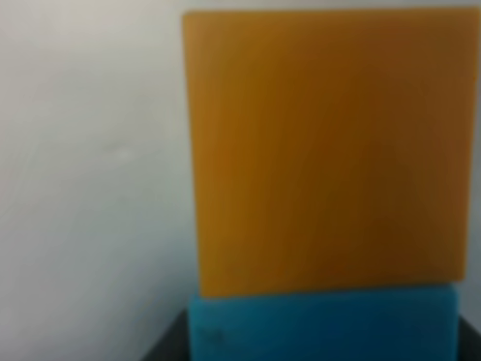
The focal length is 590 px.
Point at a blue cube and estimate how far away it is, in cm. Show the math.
Pixel: (324, 350)
Edges: (190, 351), (457, 351)
Apparent size = 457 - 190 = 267 px
Physical size ≈ 4.2 cm
Distance = focal length × physical size / apparent size = 590 × 4.2 / 267 = 9.3 cm
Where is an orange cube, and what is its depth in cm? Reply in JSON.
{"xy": [330, 147], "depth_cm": 8.4}
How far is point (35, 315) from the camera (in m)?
0.123
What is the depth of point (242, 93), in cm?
8.1
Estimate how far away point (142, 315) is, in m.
0.126
